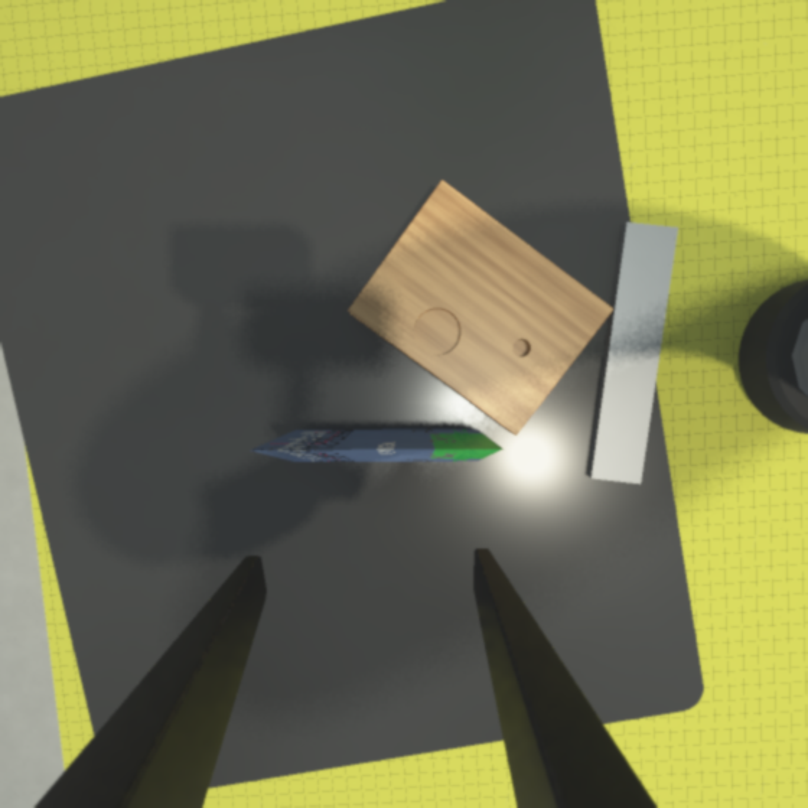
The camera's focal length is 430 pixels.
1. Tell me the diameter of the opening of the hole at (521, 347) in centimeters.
1 cm
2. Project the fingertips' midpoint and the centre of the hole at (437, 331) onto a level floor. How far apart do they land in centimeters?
8 cm
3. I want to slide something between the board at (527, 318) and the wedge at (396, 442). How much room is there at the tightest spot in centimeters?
1 cm
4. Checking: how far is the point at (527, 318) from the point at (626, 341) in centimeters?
6 cm
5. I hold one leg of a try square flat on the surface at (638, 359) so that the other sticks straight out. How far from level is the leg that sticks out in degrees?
90 deg
